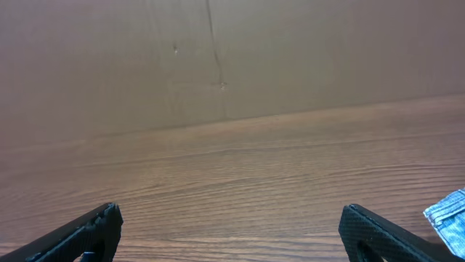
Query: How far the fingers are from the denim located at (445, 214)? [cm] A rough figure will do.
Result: The straight-line distance between the gripper tips and the denim located at (445, 214) is 23 centimeters.
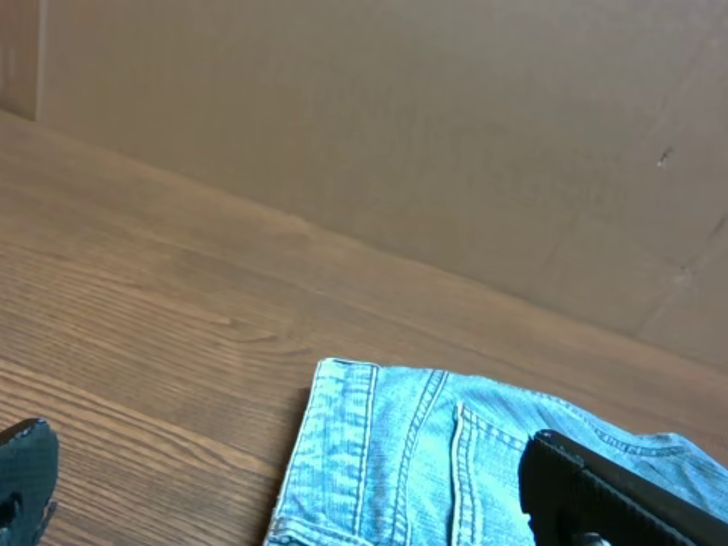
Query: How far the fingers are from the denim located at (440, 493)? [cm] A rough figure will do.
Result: The straight-line distance between the gripper tips and the denim located at (440, 493) is 20 centimeters.
